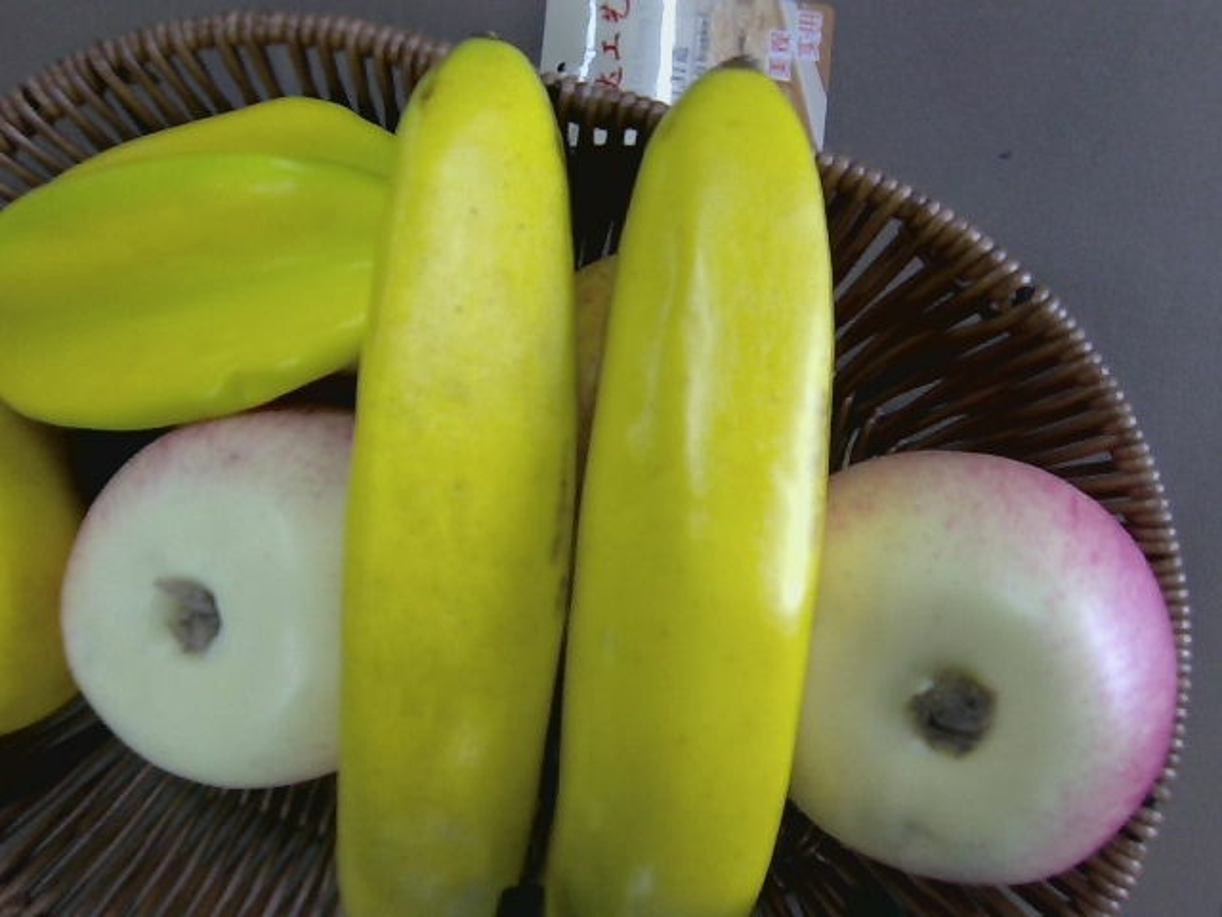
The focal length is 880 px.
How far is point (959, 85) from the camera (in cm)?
22.0
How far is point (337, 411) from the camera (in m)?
0.175
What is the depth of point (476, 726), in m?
0.140
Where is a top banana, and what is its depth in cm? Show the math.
Pixel: (707, 472)
Endpoints: (585, 486), (819, 507)
Span in the image = √((819 - 585)² + (507 - 486)²) = 235 px
True span ≈ 3.7 cm
Distance from the camera = focal length · true span / span in the image = 880 · 3.7 / 235 = 13.9 cm
